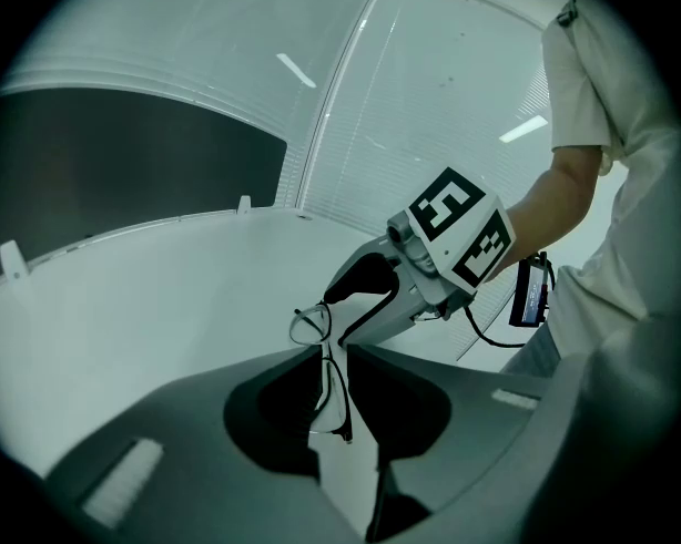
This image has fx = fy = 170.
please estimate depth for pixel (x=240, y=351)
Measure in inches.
The depth is 5.4 inches.
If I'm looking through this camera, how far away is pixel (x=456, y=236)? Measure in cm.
It's 9.8 centimetres away.
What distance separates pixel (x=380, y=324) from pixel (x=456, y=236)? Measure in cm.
Roughly 9.4 centimetres.
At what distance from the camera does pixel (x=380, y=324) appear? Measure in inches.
It's roughly 5.7 inches from the lens.
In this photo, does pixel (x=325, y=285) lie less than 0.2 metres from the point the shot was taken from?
no
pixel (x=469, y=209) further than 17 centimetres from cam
no
